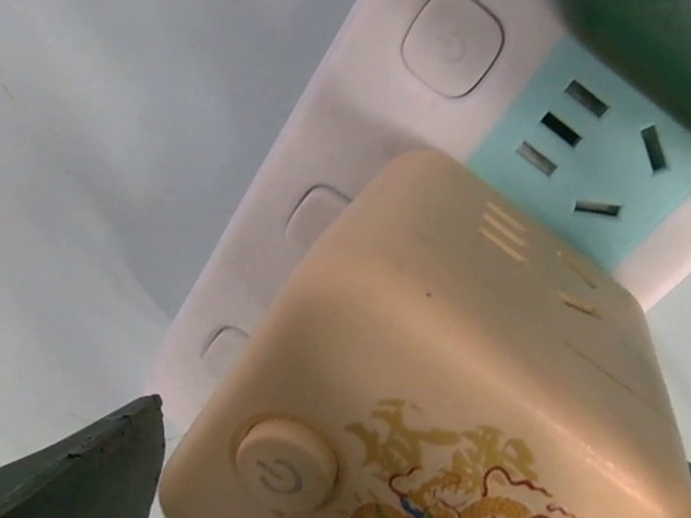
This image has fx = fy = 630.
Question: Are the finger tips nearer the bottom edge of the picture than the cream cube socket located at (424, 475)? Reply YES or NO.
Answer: NO.

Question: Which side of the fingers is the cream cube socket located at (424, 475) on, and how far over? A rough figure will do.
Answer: I'd say 0.01 m to the right.

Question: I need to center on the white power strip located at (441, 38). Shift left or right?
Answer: From what I can see, right.

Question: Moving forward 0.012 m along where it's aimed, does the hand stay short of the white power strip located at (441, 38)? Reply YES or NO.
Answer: YES

